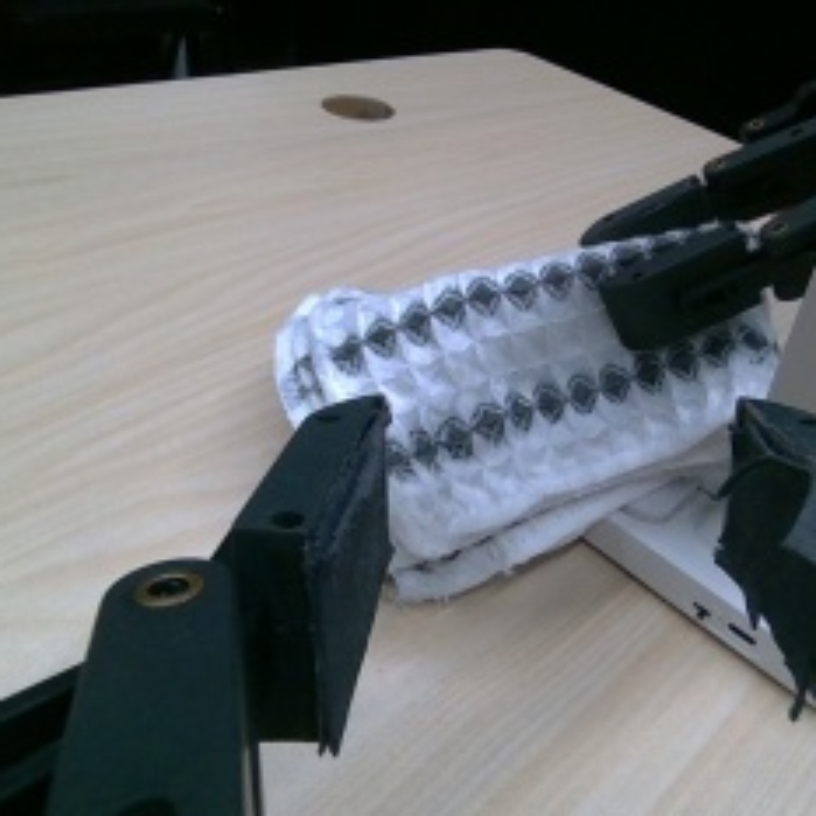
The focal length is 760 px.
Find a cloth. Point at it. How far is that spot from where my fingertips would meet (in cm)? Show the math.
Where the fingertips would meet: pixel (566, 463), depth ≈ 11.2 cm
Cloth: pixel (509, 390), depth ≈ 20.9 cm
Ahead = object depth - fingertip depth = 20.9 - 11.2 = 9.7 cm
Right of the fingertips ≈ -0.6 cm
Down from the fingertips ≈ -1.4 cm
Straight-line distance = √(ahead² + right² + down²) = √(9.7² + (-0.6)² + (-1.4)²) = 9.8 cm
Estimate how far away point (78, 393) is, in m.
0.254
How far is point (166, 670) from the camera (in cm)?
5.9
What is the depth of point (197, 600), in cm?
6.7
